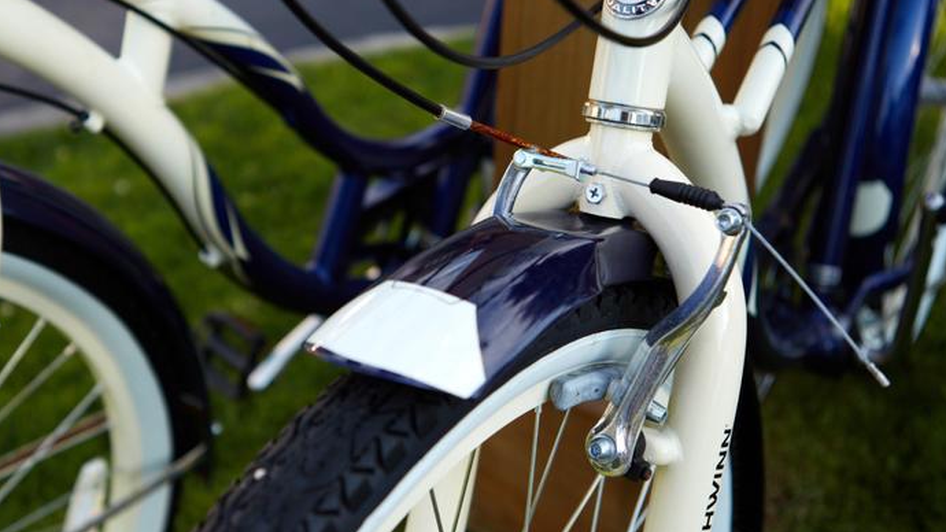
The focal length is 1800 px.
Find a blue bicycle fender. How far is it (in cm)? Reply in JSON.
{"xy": [484, 302], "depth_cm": 107.7}
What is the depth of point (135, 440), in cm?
156.0
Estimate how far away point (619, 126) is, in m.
1.16
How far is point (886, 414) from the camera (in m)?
1.93
